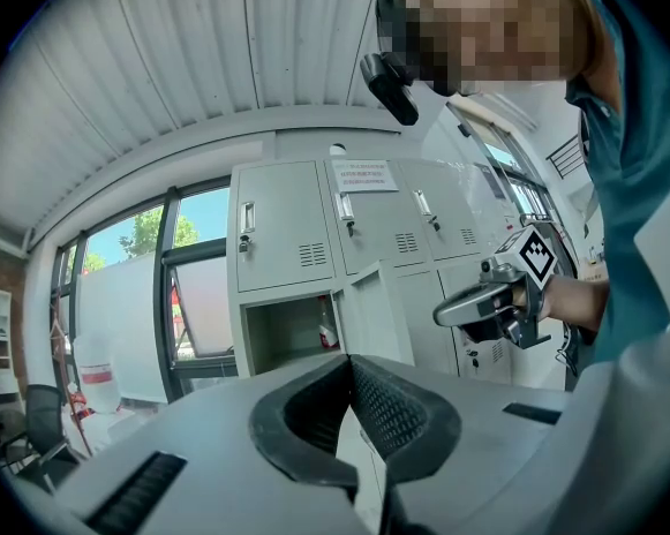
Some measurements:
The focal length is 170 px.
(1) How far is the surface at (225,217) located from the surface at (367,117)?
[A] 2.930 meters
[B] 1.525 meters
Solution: B
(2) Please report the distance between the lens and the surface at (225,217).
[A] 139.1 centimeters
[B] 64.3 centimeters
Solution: A
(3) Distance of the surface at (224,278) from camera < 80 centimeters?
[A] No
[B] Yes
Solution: A
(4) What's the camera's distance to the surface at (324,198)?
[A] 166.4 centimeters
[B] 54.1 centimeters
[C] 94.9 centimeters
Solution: B
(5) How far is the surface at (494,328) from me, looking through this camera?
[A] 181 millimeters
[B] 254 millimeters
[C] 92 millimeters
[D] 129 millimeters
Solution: A
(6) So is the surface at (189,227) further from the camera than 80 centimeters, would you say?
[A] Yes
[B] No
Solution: A
